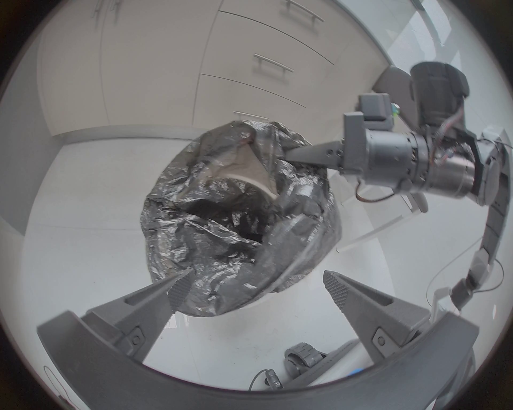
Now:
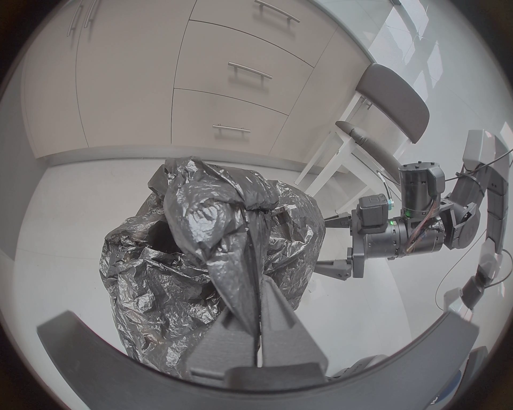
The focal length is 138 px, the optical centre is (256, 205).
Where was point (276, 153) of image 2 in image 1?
hidden
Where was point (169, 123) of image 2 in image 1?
[192, 107]
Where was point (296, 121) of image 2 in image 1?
[312, 113]
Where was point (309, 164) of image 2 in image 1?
hidden
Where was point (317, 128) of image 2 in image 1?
[331, 122]
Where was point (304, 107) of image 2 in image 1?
[321, 101]
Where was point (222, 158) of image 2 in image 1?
hidden
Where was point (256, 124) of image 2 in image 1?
[274, 113]
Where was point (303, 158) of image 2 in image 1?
hidden
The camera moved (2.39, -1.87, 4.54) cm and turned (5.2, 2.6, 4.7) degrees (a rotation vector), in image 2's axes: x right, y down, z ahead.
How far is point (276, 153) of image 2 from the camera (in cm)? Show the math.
Match in image 1: hidden, so can't triangulate
Estimated depth ≈ 68.9 cm
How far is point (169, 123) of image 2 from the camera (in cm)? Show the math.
Match in image 1: (192, 107)
Lens distortion: too large to triangulate
Estimated depth ≈ 40.6 cm
